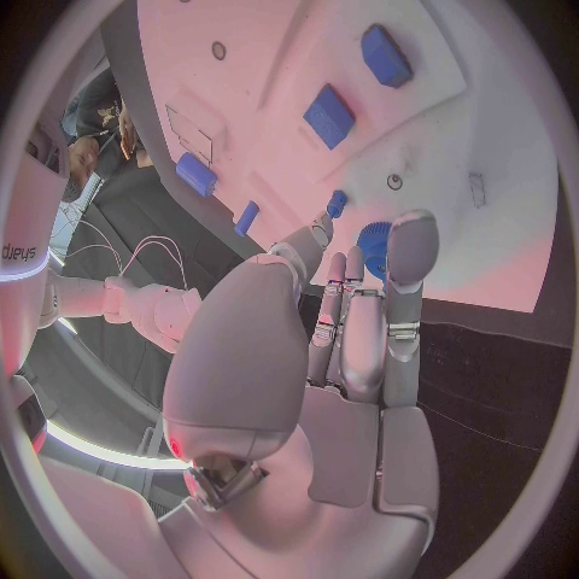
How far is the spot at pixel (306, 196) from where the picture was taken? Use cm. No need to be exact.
16 cm
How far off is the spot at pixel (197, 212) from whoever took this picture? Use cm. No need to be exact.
52 cm
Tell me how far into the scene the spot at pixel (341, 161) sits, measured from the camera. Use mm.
97 mm
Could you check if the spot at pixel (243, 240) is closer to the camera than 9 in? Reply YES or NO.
NO
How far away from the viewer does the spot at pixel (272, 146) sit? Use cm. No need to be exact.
12 cm
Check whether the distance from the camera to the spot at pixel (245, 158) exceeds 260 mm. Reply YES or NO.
NO
